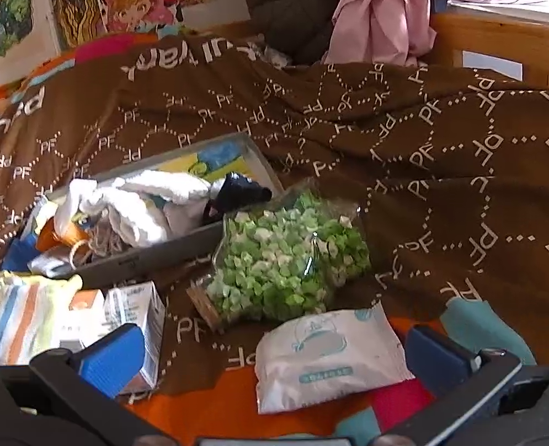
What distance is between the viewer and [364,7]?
0.576 meters

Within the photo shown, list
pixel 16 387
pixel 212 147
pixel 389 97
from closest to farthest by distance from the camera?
1. pixel 16 387
2. pixel 389 97
3. pixel 212 147

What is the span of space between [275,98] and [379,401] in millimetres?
579

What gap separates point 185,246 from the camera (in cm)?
42.3

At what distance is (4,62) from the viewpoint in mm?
1044

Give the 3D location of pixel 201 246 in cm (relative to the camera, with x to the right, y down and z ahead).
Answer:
(-7.7, 2.5, 42.7)

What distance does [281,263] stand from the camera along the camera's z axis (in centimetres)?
33.7

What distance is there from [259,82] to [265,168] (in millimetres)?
271

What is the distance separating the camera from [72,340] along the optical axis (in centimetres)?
30.7

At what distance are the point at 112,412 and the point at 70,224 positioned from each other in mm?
393

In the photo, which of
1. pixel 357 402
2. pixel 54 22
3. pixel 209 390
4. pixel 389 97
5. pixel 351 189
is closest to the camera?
pixel 357 402

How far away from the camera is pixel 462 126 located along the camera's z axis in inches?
15.12

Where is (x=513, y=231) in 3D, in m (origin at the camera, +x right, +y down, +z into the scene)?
(0.182, 0.006, 0.274)

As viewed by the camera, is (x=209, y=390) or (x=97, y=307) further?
(x=97, y=307)

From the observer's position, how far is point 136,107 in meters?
0.727

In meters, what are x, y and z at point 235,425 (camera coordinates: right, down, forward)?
(-0.027, 0.138, 0.253)

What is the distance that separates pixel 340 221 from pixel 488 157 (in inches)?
5.92

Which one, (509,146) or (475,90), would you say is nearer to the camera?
(509,146)

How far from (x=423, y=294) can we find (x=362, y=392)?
9.0 centimetres

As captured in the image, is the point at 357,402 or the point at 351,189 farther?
the point at 351,189

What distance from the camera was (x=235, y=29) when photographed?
1.150 m

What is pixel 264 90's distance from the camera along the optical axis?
0.720 meters
